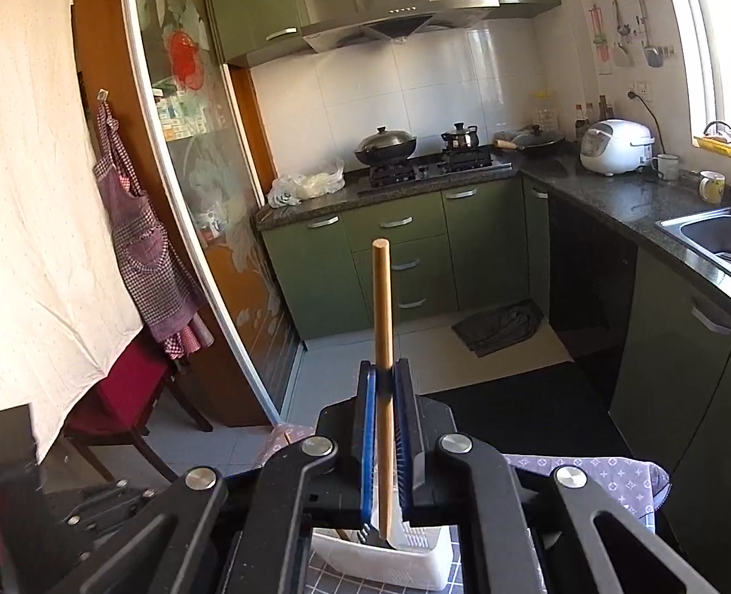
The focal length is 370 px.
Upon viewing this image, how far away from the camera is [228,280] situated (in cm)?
137.5

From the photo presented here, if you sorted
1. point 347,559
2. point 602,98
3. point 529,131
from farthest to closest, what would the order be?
point 529,131 → point 602,98 → point 347,559

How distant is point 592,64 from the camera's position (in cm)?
127.1

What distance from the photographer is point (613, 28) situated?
3.356ft

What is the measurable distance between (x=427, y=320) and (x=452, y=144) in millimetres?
929

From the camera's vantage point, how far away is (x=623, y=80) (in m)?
1.13

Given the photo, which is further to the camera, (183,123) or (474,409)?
(474,409)

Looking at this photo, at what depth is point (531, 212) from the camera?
1.53m

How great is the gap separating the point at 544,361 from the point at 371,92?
165.9 centimetres

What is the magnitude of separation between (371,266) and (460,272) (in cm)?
43.8

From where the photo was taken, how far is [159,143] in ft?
3.13

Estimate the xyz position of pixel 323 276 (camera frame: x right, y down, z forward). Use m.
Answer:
(-0.206, -0.102, 1.818)

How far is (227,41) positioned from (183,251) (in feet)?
3.60

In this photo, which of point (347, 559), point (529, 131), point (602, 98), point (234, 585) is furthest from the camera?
point (529, 131)

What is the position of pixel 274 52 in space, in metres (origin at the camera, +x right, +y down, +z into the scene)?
(-0.483, -1.252, 1.569)

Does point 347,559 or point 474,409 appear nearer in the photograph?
point 347,559

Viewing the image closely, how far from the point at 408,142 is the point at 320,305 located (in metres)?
0.93

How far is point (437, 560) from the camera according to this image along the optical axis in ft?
0.83

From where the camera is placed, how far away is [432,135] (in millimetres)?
1946

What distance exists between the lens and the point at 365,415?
0.303 ft

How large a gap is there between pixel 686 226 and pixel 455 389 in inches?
44.14

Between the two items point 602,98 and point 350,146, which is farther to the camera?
point 350,146

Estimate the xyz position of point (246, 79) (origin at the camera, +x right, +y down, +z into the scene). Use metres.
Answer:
(-0.678, -1.207, 1.735)
